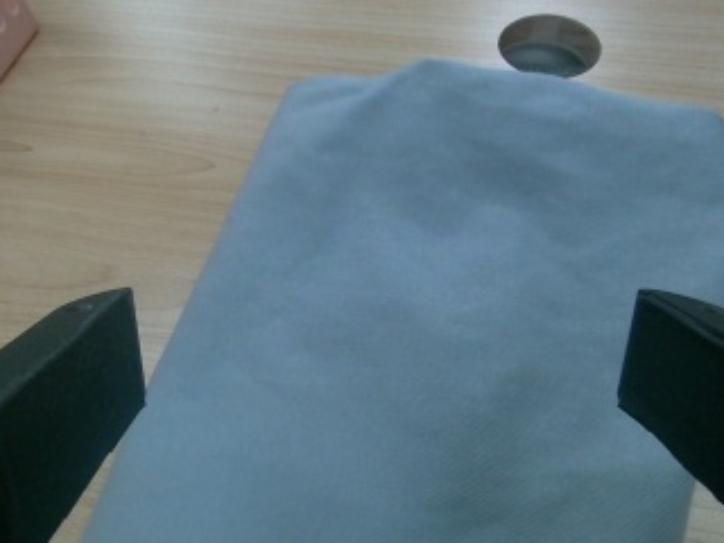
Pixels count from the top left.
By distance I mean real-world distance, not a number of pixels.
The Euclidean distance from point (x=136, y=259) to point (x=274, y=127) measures 80 millimeters.
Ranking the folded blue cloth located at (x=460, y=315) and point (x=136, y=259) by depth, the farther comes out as point (x=136, y=259).
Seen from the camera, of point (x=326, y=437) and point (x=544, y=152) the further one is point (x=544, y=152).
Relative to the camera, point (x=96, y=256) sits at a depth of 206 millimeters.
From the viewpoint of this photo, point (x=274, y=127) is 200 millimeters away.
